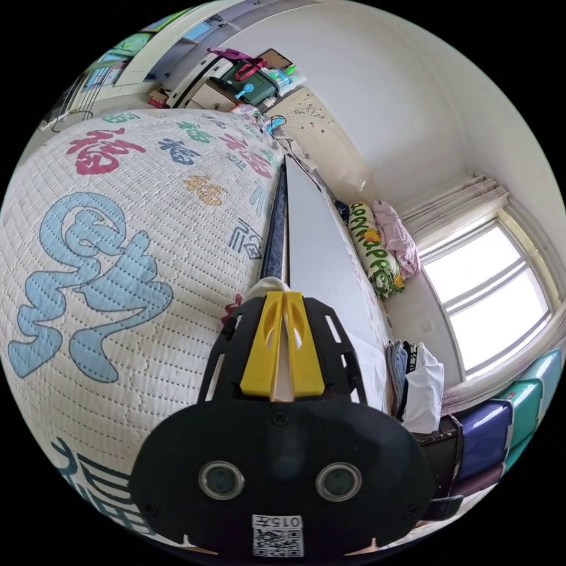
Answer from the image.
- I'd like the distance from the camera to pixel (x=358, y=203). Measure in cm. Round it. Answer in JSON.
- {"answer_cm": 235}
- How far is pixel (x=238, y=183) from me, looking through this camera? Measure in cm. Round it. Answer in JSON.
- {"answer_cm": 41}
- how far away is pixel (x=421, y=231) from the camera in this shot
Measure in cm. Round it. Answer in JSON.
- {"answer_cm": 213}
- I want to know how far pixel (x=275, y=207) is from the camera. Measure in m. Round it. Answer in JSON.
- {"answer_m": 0.50}
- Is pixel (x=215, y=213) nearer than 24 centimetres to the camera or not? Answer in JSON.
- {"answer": false}
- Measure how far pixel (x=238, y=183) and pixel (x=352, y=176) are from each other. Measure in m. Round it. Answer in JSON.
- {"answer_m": 2.86}
